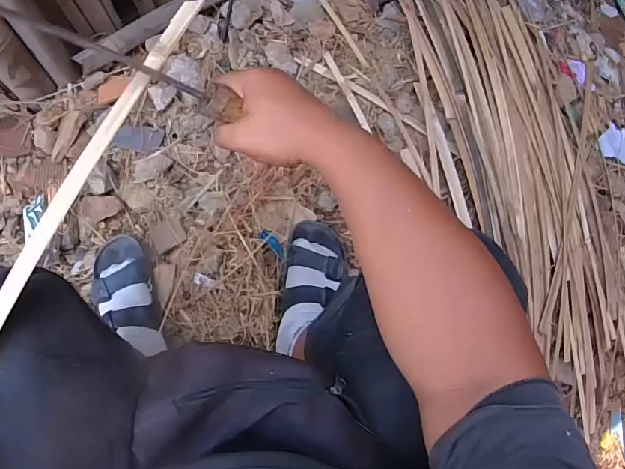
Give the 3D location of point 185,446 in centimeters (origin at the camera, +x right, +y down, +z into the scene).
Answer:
(-9.0, 16.2, 31.6)

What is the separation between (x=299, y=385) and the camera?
36.0cm

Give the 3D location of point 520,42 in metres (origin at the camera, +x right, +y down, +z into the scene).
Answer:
(0.465, -0.392, 0.843)

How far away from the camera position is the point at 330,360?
0.429 meters

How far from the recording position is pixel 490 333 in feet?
0.991

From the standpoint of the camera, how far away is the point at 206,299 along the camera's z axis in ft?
2.295

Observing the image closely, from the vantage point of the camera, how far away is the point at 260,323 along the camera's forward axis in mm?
725

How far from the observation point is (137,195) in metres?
0.728

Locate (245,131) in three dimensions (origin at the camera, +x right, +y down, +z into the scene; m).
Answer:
(-0.053, -0.086, 0.374)

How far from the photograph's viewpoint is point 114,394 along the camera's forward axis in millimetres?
323

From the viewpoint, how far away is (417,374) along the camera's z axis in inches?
13.04

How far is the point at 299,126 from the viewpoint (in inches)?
14.57

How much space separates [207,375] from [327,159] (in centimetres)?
19.9

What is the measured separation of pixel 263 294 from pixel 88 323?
0.361 m
